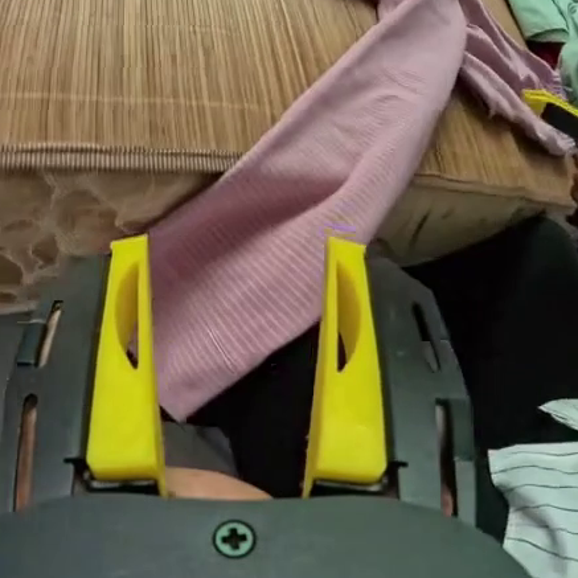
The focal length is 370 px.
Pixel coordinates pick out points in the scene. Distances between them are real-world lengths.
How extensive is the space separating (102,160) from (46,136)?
0.118 feet

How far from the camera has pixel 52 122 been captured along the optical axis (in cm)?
17.0

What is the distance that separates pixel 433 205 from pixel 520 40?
725mm

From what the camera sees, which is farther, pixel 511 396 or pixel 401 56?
pixel 511 396

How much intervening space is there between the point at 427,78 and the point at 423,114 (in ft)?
0.188

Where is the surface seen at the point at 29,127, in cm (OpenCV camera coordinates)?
(-14.4, -8.9, 16.3)

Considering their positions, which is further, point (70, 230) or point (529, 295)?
point (529, 295)

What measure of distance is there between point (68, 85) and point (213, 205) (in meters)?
0.123

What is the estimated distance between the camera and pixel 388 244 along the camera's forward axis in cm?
43.2

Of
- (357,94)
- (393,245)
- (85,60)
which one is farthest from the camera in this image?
(393,245)

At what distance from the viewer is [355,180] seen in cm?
28.0

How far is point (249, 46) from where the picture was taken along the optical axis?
25.0 cm

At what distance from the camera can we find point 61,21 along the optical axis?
0.567ft

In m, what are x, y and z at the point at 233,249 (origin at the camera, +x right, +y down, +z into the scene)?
(-0.039, -0.028, 0.258)

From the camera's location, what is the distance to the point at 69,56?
0.176 m

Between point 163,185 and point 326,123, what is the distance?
138 millimetres

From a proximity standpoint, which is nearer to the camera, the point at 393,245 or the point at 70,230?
the point at 70,230

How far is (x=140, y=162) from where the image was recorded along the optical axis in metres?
0.199

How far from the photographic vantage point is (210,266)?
0.841 feet

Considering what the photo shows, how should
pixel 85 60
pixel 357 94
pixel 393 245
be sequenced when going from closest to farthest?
1. pixel 85 60
2. pixel 357 94
3. pixel 393 245

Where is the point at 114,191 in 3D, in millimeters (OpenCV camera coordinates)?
(-108, -60, 208)

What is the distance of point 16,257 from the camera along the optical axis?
0.224m

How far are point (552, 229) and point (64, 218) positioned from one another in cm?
69.8
